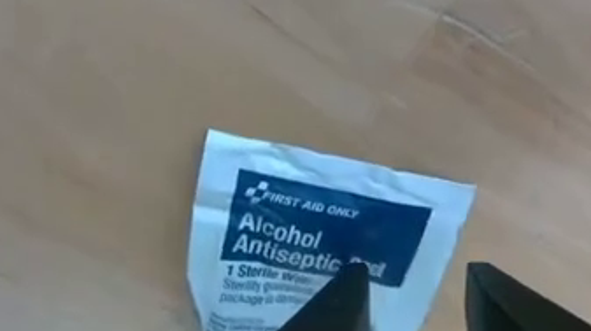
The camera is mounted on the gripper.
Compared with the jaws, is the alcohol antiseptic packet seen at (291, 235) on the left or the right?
left

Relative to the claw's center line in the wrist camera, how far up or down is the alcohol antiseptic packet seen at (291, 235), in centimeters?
up 0.7

